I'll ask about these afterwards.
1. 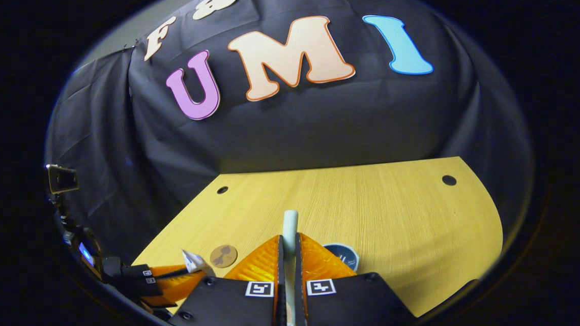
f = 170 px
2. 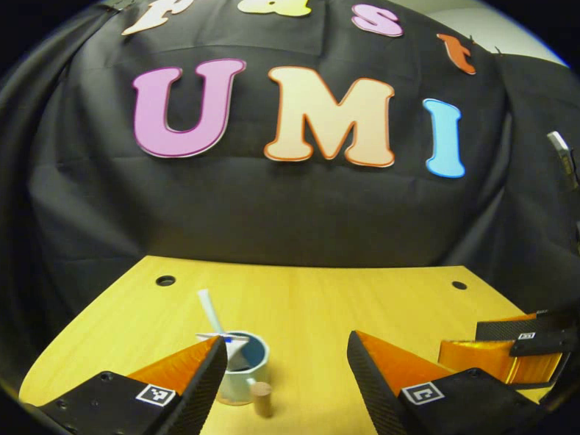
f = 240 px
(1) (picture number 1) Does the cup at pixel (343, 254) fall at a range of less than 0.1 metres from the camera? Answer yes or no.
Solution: No.
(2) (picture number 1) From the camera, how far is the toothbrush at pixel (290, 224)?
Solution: Around 0.139 metres.
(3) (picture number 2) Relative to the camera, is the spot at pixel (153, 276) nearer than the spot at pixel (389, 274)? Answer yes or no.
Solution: Yes.
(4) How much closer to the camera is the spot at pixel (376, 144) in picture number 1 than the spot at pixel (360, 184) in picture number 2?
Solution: 0.104 metres.
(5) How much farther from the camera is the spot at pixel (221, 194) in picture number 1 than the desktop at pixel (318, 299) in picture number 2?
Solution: 0.103 metres.
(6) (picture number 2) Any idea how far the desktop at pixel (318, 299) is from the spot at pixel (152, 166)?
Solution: Around 0.565 metres.
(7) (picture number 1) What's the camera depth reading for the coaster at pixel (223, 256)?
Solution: Around 0.324 metres.
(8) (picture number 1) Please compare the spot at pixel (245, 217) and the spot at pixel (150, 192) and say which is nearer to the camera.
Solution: The spot at pixel (245, 217).
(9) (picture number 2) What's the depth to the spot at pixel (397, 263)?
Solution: Around 0.688 metres.
